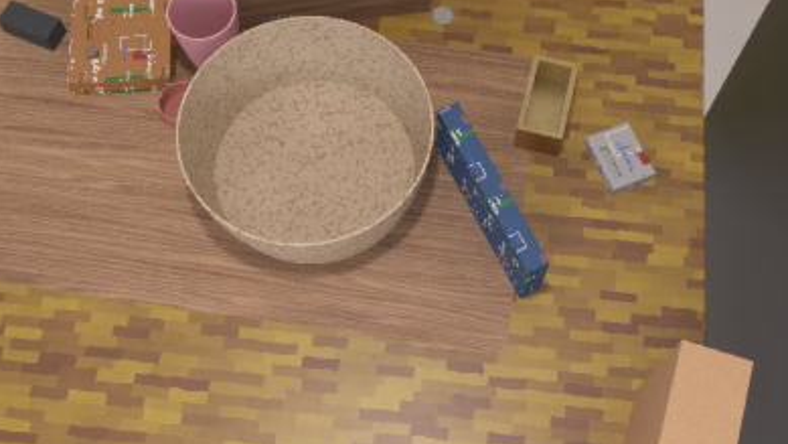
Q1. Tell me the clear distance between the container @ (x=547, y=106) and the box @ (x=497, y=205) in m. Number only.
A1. 0.052

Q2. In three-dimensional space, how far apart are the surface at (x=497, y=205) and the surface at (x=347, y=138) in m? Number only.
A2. 0.207

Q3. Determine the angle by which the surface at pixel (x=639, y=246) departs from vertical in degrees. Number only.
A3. 90

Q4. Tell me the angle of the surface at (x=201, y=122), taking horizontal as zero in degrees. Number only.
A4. 80

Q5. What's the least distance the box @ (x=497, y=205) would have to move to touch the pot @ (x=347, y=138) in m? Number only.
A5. 0.007

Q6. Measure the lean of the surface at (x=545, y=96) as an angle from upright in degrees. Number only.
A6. 90

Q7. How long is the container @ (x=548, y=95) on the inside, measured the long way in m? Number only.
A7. 0.081

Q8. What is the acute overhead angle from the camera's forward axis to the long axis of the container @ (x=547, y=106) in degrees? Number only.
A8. 18

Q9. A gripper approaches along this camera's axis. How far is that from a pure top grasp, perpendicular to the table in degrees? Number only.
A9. 21

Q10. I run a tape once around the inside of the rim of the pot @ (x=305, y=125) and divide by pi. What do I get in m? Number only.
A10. 0.246

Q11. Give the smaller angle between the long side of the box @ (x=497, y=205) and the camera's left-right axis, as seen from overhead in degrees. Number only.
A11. 64

